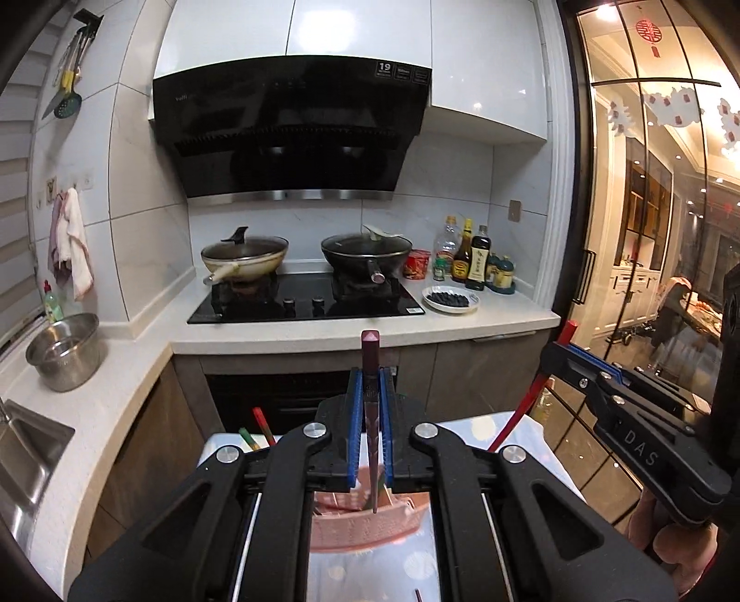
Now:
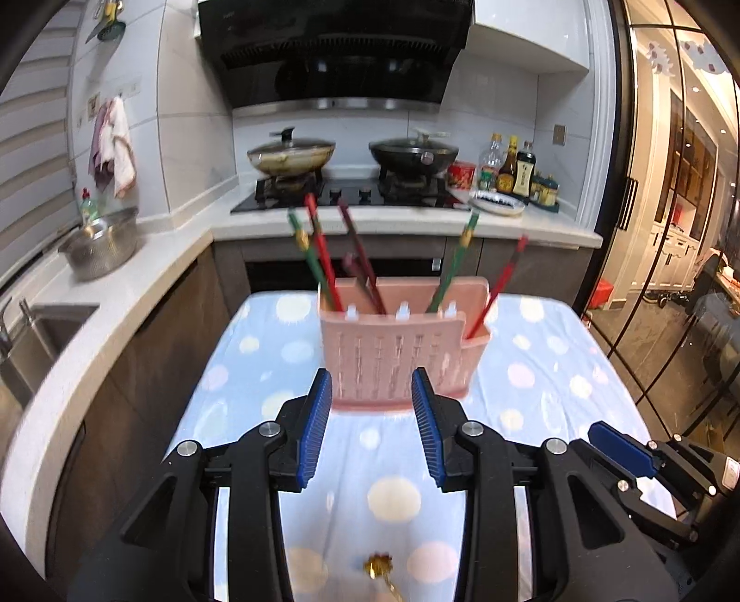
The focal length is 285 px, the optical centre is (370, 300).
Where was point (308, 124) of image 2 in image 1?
[263, 215]
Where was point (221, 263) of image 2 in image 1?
[182, 375]
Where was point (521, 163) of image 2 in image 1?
[475, 250]
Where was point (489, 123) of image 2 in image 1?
[444, 205]
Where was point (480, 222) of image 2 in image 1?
[433, 329]
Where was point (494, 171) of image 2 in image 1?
[449, 256]
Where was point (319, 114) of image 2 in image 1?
[273, 205]
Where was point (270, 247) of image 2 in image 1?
[229, 363]
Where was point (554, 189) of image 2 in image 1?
[510, 271]
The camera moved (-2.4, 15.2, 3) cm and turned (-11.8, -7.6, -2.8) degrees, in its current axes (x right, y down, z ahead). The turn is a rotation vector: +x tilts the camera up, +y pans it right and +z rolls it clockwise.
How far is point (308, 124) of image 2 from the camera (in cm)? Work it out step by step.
In image 1: (263, 215)
Lens distortion: too large to triangulate
Depth by eye ≈ 104.7 cm
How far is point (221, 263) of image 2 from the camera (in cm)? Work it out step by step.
In image 1: (182, 375)
Lens distortion: too large to triangulate
Depth by eye ≈ 77.1 cm
